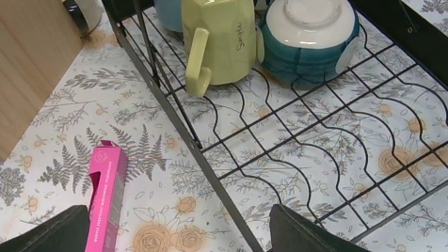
> Is the pink carton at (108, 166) less than 20 centimeters away from the gripper tips or not? True or false?
false
> Is the yellow-green mug less than 40 centimeters away from the gripper tips or not? True or false?
true
